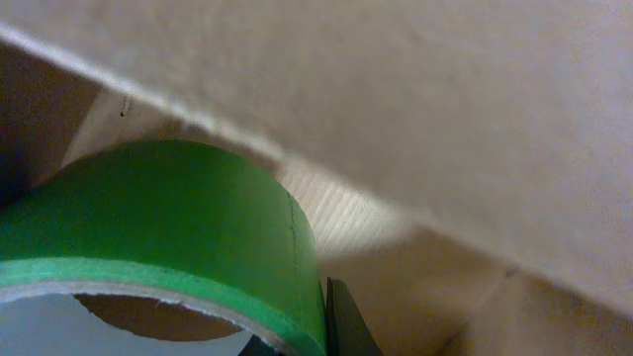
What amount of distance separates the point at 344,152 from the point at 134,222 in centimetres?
8.6

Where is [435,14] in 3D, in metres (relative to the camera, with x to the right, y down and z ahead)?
(0.043, -0.057, 0.112)

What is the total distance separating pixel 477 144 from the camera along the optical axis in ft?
0.434

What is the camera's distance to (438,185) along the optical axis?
0.137 m

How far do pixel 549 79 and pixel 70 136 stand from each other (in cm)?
19.0

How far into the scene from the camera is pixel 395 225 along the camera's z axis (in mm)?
145

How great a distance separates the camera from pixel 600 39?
0.114 meters

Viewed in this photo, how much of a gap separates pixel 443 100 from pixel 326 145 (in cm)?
4.9

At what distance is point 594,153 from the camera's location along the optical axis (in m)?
0.138

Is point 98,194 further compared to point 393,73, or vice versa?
point 393,73

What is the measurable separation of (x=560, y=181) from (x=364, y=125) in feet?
0.304

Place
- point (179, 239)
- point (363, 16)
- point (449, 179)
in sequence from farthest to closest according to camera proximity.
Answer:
1. point (449, 179)
2. point (363, 16)
3. point (179, 239)

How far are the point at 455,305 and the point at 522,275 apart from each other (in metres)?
0.035

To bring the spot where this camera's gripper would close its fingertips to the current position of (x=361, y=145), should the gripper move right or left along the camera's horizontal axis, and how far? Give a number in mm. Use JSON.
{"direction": "right", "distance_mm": 20}

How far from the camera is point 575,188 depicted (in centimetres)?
14.2

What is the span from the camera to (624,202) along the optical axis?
0.144 m

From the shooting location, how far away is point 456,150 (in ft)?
0.434

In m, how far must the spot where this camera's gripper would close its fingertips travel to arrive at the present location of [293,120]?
0.066

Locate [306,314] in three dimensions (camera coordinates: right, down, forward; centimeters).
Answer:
(-0.2, 3.0, 6.9)

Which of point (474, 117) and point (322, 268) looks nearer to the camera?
point (474, 117)

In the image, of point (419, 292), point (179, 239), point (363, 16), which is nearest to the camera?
point (179, 239)

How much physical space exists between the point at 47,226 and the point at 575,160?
0.602ft

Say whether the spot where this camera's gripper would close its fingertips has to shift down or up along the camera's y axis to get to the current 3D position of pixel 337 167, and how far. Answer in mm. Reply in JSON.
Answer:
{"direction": "up", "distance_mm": 39}

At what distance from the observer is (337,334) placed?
6.2cm

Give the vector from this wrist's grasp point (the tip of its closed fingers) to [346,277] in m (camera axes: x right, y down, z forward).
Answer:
(0.016, 0.014, 0.062)

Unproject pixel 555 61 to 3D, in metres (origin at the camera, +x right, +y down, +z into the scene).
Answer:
(0.090, -0.043, 0.118)

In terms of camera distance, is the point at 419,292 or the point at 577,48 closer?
the point at 577,48
